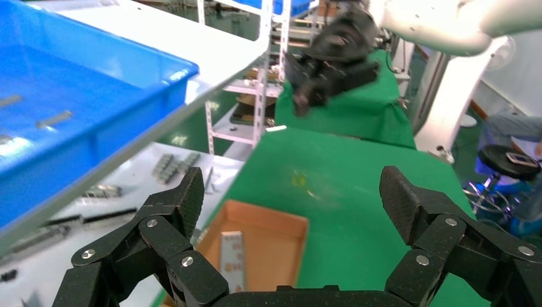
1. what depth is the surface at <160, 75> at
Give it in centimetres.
44.5 centimetres
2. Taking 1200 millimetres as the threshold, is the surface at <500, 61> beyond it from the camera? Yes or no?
yes
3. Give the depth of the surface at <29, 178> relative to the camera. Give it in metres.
0.225 metres
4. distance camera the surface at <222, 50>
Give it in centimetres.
70.0 centimetres
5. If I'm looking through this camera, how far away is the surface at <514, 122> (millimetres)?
1763 millimetres
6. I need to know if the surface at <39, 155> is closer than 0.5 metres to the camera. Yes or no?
yes
